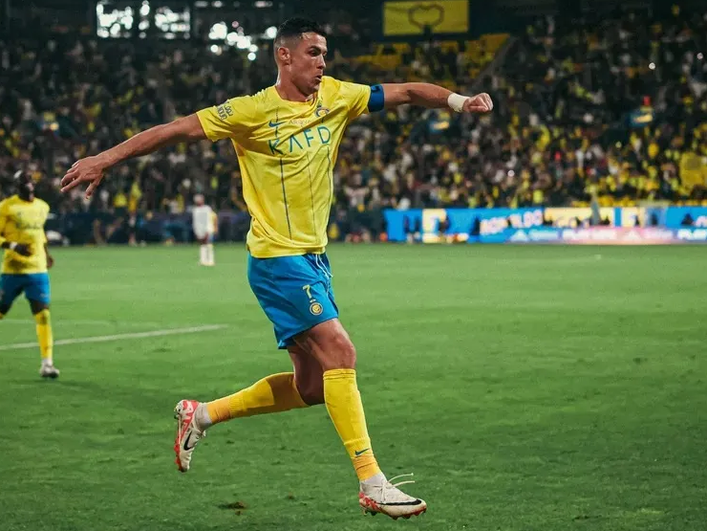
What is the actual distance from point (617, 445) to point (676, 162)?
40.8m

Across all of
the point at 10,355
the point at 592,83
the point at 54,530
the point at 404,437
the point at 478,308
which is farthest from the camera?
the point at 592,83

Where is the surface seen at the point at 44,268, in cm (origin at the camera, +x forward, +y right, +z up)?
(1197, -314, -3)

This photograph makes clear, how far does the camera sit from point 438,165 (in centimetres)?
5133

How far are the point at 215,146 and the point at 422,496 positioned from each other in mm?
46513

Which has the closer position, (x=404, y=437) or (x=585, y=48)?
(x=404, y=437)

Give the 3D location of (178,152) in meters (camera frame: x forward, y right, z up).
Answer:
(51.64, -7.67, 4.94)

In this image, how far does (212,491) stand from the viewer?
654cm

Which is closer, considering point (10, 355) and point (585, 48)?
point (10, 355)

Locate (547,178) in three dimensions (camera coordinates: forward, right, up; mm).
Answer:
(48451, 7986, 3571)

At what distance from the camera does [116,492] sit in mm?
6511

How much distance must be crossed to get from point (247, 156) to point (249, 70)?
50.7m

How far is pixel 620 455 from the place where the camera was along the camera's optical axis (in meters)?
7.36

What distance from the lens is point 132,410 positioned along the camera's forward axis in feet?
30.6

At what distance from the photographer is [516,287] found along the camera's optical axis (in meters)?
22.6

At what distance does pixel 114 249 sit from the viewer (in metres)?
41.7

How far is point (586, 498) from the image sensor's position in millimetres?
6230

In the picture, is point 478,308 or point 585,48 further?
point 585,48

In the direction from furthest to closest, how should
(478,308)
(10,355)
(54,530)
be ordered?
(478,308) > (10,355) > (54,530)

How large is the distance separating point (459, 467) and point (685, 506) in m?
1.50

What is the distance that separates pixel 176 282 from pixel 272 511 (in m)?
19.1

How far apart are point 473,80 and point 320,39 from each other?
4913cm

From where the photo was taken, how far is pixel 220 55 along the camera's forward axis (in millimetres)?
57475
